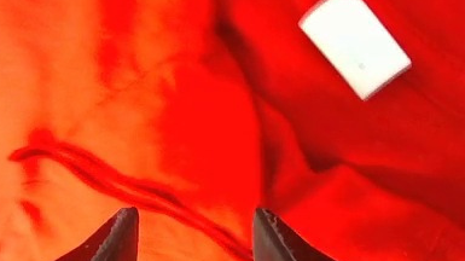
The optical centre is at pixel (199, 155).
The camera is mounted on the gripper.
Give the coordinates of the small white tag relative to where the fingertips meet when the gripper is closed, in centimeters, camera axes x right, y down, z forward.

(4.1, -5.1, -2.5)

